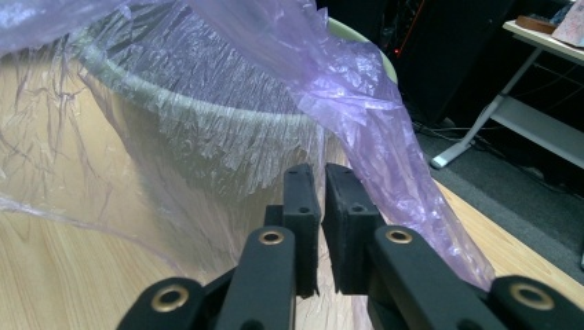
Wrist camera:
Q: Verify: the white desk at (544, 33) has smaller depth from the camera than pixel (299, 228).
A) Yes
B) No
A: B
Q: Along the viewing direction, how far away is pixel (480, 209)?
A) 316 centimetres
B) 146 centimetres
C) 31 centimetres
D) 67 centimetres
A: B
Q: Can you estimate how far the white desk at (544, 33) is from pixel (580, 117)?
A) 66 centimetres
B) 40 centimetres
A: A
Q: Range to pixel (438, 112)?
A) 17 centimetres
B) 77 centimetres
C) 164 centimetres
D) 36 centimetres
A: C
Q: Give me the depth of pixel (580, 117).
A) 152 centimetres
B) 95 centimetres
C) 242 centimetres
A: A
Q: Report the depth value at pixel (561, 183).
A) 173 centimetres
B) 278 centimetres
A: A
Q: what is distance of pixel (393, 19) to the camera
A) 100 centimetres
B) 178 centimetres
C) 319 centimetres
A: B
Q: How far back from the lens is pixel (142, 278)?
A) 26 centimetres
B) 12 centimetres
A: A
